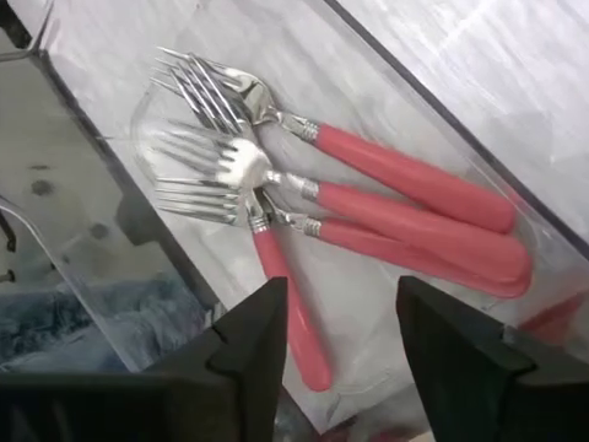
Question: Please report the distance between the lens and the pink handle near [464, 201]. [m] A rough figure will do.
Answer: About 0.18 meters.

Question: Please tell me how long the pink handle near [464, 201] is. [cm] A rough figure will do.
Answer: About 10 centimeters.

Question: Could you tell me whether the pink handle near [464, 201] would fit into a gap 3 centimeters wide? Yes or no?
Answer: Yes.

